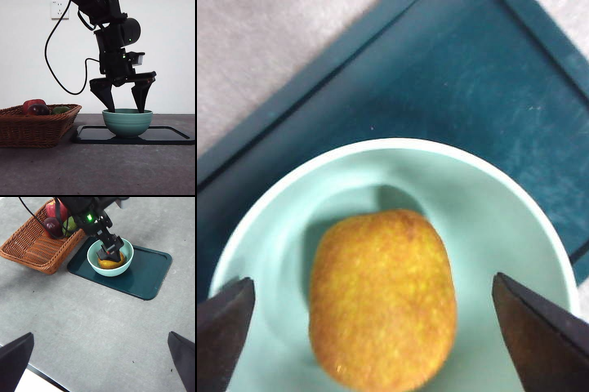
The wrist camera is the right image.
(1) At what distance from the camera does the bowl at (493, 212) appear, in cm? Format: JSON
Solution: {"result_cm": 14.9}
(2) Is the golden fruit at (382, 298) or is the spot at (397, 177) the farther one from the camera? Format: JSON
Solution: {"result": "spot at (397, 177)"}
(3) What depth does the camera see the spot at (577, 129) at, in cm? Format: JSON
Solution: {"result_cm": 18.4}
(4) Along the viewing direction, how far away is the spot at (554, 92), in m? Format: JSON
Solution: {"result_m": 0.184}
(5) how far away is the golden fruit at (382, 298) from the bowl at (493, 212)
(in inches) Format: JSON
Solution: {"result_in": 2.2}
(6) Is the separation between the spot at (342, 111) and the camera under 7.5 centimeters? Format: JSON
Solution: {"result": false}
